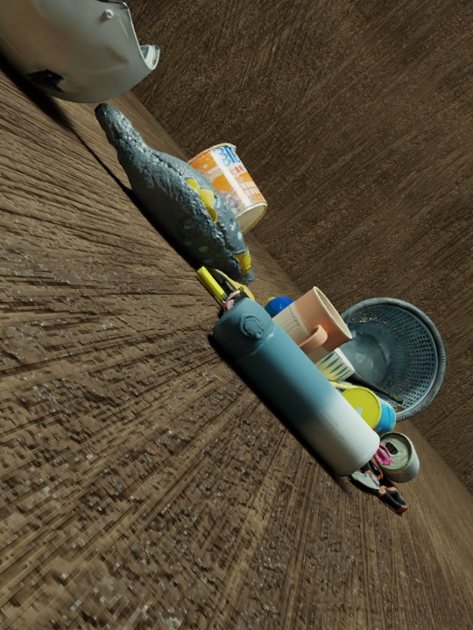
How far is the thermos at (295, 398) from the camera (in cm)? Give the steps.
Opposite edges: (226, 313), (364, 466)
True span across the view: about 22.0 cm
Span in the image = sqrt((364 - 226)^2 + (466 - 313)^2) = 206 px
Focal length: about 800 px
Depth = focal length * true span / span in the image = 800 * 22.0 / 206 = 85.4 cm
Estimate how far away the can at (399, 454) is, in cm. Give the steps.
Opposite edges: (399, 432), (399, 483)
True span across the view: about 7.5 cm
Span in the image = 483 - 432 = 51 px
Depth = focal length * true span / span in the image = 800 * 7.5 / 51 = 117.6 cm
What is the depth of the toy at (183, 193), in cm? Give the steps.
Opposite edges: (94, 112), (254, 273)
True span across the view: about 31.4 cm
Span in the image = sqrt((254 - 94)^2 + (273 - 112)^2) = 227 px
Depth = focal length * true span / span in the image = 800 * 31.4 / 227 = 110.7 cm
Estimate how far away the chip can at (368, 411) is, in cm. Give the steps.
Opposite edges: (353, 386), (391, 430)
True span across the view: about 9.6 cm
Span in the image = sqrt((391 - 353)^2 + (430 - 386)^2) = 58 px
Depth = focal length * true span / span in the image = 800 * 9.6 / 58 = 132.4 cm
